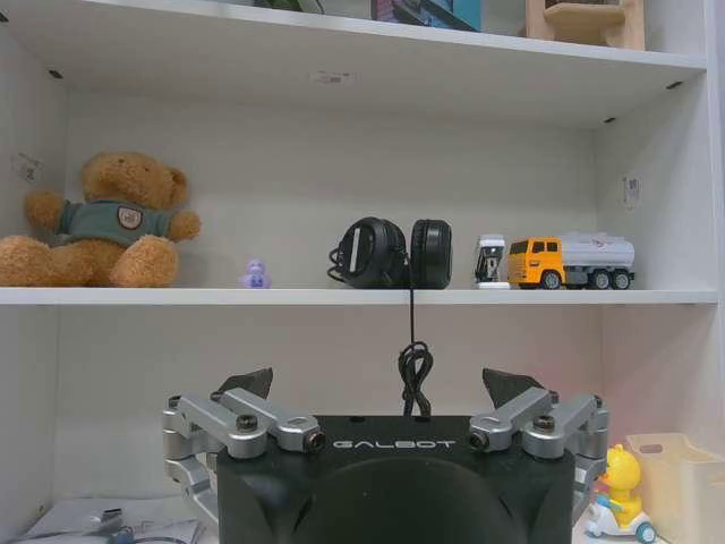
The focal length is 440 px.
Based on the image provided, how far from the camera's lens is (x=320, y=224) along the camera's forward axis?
775mm

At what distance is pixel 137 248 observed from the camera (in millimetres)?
536

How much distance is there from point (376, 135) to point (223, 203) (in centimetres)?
29.7

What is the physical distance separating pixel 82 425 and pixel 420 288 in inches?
22.51

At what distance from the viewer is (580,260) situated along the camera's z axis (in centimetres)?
70.5

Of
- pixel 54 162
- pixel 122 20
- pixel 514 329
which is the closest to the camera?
pixel 122 20

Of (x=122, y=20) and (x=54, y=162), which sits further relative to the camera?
(x=54, y=162)

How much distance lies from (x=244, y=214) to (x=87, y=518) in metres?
0.502

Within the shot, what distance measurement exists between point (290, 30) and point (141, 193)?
30.6cm

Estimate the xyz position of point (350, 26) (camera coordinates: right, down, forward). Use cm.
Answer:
(-0.8, -31.5, 55.5)

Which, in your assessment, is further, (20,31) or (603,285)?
(603,285)

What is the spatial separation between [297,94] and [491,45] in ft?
1.019

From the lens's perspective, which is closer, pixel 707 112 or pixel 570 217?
pixel 707 112

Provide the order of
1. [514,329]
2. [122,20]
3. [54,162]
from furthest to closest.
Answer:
1. [514,329]
2. [54,162]
3. [122,20]

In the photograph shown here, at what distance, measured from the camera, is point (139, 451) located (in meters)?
0.706

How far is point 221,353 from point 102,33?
0.482 m

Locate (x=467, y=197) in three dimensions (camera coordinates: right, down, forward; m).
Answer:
(0.206, -0.146, 0.825)

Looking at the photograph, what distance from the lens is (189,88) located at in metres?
0.706

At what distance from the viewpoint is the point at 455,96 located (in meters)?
0.732

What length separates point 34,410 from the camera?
2.061ft

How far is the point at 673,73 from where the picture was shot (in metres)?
0.649

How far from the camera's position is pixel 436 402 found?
31.29 inches

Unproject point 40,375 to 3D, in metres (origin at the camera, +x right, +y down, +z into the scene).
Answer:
(-0.462, 0.145, 0.641)
